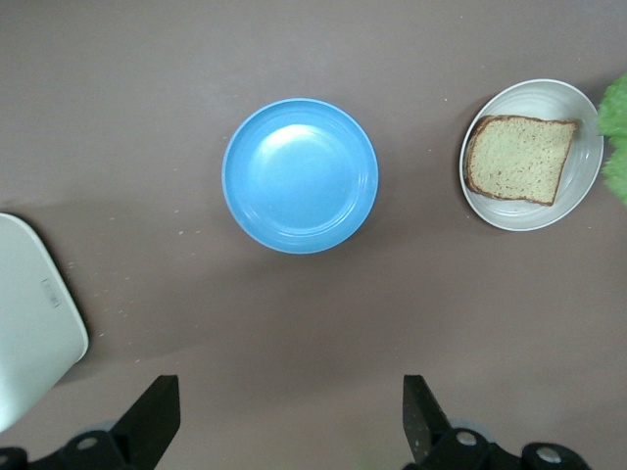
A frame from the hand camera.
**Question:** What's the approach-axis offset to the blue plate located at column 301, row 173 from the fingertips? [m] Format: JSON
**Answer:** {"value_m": 0.347}

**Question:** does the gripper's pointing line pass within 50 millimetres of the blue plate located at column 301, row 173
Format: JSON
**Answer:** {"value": false}

